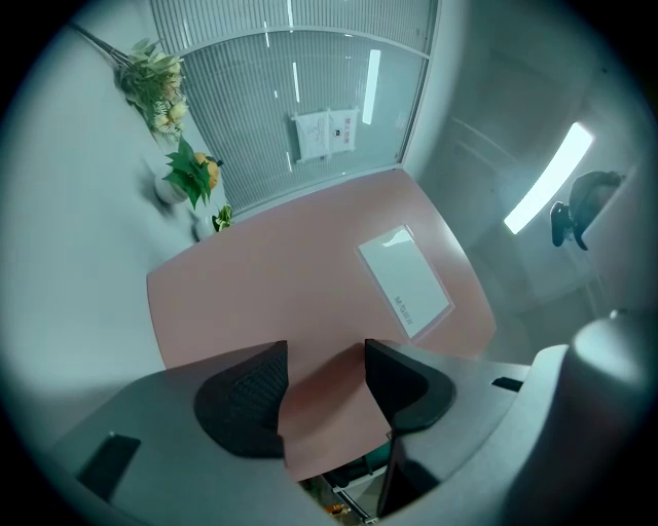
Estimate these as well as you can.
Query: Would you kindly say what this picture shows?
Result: It shows a wide-angle view from a gripper above a pinkish table, with a flat white item on it and some plants beside a pale wall.
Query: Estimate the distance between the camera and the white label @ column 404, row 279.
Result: Roughly 10.3 centimetres
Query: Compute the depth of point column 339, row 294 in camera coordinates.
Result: Roughly 9.9 centimetres
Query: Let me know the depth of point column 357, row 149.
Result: Roughly 111.7 centimetres
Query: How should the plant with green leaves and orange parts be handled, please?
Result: Hold it gently by its base rather than by the leaves or the orange parts.
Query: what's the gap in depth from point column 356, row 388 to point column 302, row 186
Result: Roughly 112.8 centimetres
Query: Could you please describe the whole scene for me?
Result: A gripper with two black fingers is held over a pinkish surface with a white, printed rectangular item lying on it. Flowers and green leaves stand along a pale wall on the left, and a ribbed, see-through panel is at the top. On the right is a glossy surface with a bright reflection of a light.
